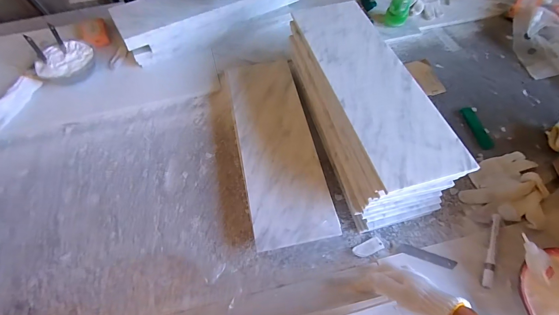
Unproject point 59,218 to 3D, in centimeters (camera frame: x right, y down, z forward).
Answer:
(-44.4, 12.3, 58.8)

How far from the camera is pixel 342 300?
487mm

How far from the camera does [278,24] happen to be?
0.848 m

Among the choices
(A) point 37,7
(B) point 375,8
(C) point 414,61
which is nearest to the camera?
(C) point 414,61

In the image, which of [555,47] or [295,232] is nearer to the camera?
[295,232]

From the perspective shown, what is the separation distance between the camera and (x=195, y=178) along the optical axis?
0.631 meters

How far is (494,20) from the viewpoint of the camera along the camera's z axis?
0.919m

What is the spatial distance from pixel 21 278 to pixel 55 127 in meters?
0.369

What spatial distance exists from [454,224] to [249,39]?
2.270 feet

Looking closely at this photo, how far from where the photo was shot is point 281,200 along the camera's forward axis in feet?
1.800

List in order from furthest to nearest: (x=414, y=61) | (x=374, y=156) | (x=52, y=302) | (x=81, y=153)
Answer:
(x=414, y=61)
(x=81, y=153)
(x=52, y=302)
(x=374, y=156)

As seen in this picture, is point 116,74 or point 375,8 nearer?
point 116,74

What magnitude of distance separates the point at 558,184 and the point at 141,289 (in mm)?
848

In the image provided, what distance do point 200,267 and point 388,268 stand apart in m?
0.327

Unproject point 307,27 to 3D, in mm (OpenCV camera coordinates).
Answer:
(58, -274, 615)

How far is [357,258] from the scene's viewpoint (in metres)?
0.533

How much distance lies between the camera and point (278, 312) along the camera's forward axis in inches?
19.56

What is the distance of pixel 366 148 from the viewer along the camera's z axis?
0.454 m

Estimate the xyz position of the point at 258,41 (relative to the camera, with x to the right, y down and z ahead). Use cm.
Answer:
(-6.0, -33.3, 83.9)

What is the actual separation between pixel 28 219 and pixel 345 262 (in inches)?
25.05

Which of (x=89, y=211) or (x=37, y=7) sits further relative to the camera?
(x=37, y=7)

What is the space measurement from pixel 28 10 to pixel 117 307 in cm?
198.5

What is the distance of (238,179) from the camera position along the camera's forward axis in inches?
24.74
